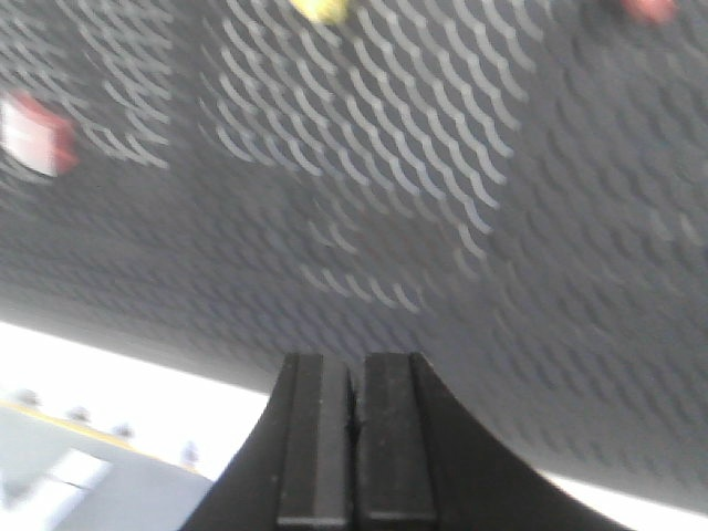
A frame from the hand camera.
Compute the depth of the point at (521, 209) in camera coordinates. Measure in centimetres. Reply in plain English.
=> About 31.0 centimeters.
i need the depth for the point at (659, 151)
Measure in centimetres. Reply in plain English.
=> It's about 28.2 centimeters away.
So how far is the point at (183, 392) from the point at (551, 274) (centimetres)? Reply in plain English.
=> They're about 27.1 centimeters apart.
